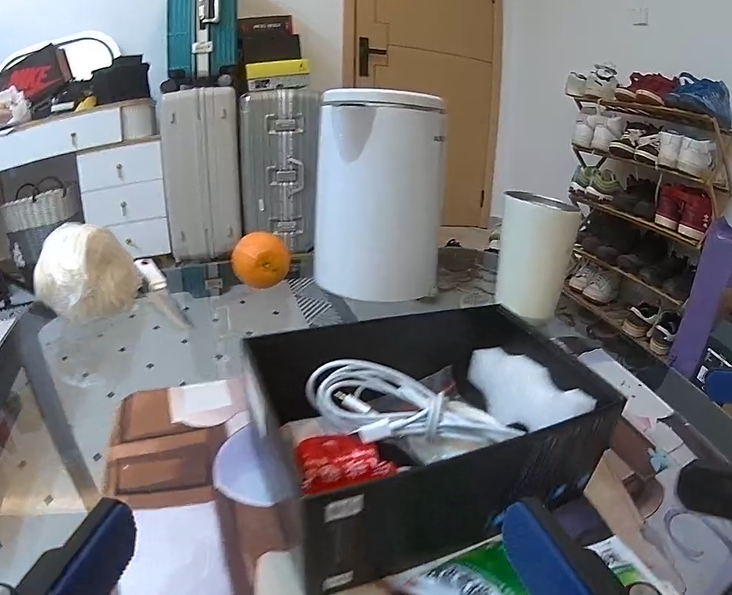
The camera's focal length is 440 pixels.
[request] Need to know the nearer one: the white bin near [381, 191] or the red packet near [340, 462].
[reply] the red packet
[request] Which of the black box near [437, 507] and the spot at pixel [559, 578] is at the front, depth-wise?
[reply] the spot at pixel [559, 578]
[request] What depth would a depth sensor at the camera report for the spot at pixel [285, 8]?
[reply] 71.6 inches
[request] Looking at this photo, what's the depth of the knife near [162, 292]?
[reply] 18.5 inches
